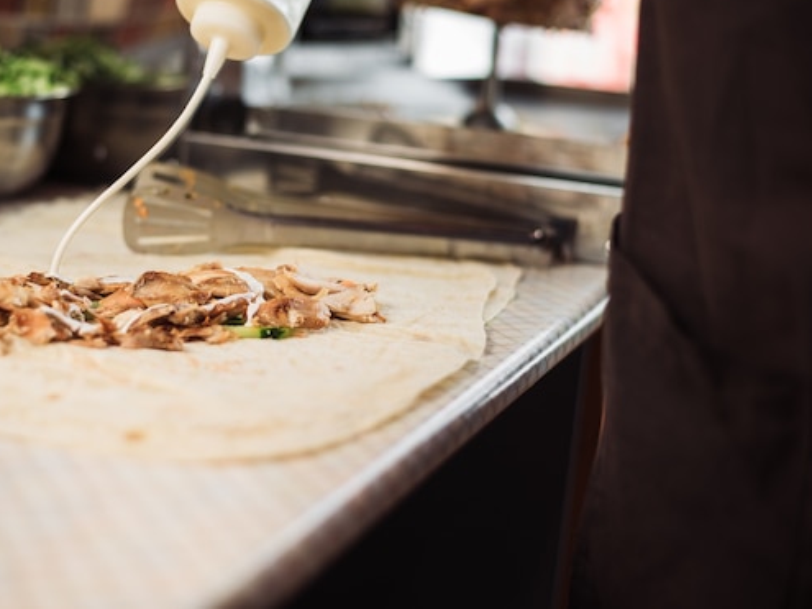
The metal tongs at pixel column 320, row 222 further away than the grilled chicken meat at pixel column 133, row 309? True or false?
true
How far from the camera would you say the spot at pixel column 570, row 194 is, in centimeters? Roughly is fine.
approx. 109 cm
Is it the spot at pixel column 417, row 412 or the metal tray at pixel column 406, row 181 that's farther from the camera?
the metal tray at pixel column 406, row 181
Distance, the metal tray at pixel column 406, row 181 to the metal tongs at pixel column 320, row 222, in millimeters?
approx. 105 mm
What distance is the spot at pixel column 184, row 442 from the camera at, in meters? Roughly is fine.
approx. 0.76 m
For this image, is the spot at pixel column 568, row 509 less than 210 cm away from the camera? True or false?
true
